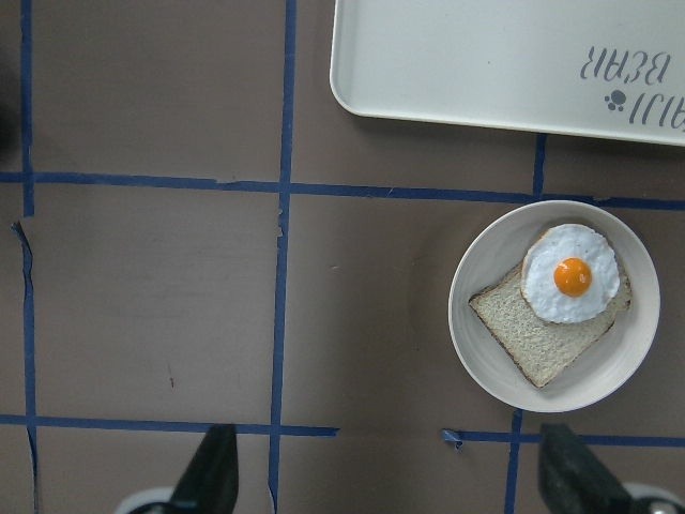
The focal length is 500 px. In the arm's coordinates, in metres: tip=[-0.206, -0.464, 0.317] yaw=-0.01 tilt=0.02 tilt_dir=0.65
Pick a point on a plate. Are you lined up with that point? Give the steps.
Plate: at (612, 359)
Going straight down, the gripper lands at: (352, 286)
Gap right in the picture ≈ 0.251 m
Gap up in the picture ≈ -0.071 m
Picture right, in the arm's axes = (cos(yaw), sin(yaw)) = (cos(-0.01), sin(-0.01)) = (1.000, -0.010)
Picture up, in the arm's axes = (-sin(yaw), cos(yaw)) = (0.010, 1.000)
Move = gap right × picture right + gap up × picture up = 0.251 × (1.000, -0.010) + (-0.071) × (0.010, 1.000) = (0.250, -0.074) m
New position = tip + move = (-0.206, -0.464) + (0.250, -0.074) = (0.044, -0.538) m
Length of the move = √(0.250² + (-0.074)²) = 0.261 m
Lined up (within 0.02 m)? 0.261 ≥ 0.02, so no
